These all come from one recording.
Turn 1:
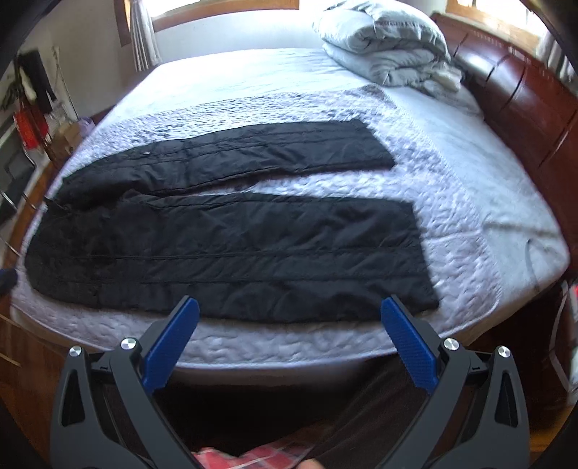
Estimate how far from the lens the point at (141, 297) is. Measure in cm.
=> Around 27.5 cm.
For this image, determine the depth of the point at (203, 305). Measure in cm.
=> Around 27.9 cm.
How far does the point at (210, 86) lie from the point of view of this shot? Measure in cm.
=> Around 74.1 cm.
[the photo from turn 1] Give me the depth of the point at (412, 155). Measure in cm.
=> Around 45.8 cm.
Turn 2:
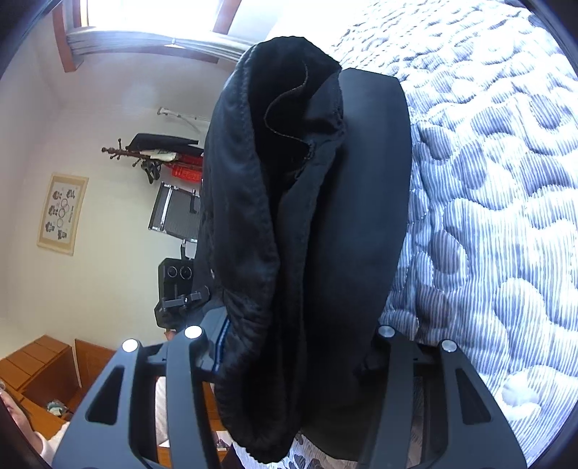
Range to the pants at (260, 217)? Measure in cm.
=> Around 6.6 cm.
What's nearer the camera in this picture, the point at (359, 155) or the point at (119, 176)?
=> The point at (359, 155).
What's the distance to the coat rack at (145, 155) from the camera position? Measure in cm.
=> Around 169.3 cm.
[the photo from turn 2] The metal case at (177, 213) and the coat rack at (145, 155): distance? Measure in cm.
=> Around 73.0 cm.
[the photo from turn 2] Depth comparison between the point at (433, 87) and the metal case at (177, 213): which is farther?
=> The metal case at (177, 213).
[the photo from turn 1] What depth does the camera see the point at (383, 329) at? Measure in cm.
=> Around 27.0 cm.
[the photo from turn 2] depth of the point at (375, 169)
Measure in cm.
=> Around 7.8 cm.
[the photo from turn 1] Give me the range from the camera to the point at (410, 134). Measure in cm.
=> Around 51.3 cm.
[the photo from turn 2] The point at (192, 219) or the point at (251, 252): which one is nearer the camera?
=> The point at (251, 252).
